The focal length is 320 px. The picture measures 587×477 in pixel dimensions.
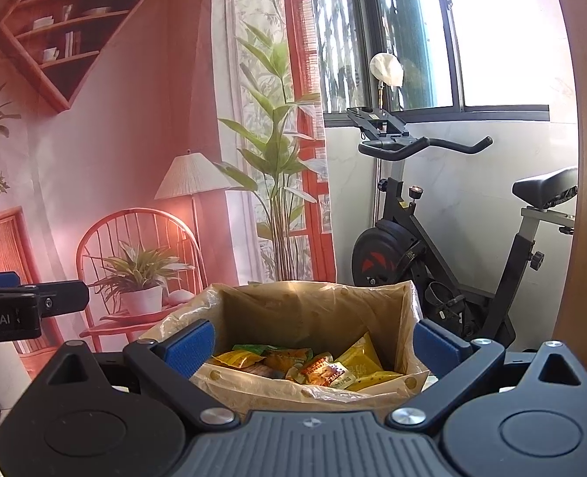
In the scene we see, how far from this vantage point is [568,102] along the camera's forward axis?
706 millimetres

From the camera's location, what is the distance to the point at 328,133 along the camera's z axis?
1.49m

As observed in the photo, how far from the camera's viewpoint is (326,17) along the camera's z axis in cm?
153.0

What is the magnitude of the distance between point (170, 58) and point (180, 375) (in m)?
1.00

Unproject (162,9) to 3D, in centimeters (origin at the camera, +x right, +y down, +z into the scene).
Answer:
(-41.4, -69.9, 76.2)

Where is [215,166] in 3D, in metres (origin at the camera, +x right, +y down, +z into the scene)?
(-0.240, -0.220, 0.963)

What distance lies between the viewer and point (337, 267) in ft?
5.31

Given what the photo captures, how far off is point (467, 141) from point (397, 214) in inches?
16.77

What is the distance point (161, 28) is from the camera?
78.0 cm

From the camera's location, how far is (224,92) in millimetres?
926

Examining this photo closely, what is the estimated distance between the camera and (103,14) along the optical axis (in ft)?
2.23

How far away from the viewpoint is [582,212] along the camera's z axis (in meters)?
0.37

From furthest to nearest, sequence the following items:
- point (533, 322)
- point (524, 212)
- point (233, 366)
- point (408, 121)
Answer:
point (408, 121) > point (533, 322) > point (524, 212) > point (233, 366)

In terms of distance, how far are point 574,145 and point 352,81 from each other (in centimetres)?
125.2

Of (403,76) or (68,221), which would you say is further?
(403,76)

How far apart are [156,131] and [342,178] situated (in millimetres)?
962

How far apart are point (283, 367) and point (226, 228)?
66.7cm

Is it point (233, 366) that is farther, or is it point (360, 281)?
point (360, 281)

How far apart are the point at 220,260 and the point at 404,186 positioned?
0.81 m

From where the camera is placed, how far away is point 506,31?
918mm

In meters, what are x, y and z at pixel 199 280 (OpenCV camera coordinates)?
(-0.304, 0.133, 1.014)

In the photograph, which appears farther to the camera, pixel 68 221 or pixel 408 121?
pixel 408 121

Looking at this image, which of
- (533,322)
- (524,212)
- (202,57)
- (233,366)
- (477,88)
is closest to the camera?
(233,366)
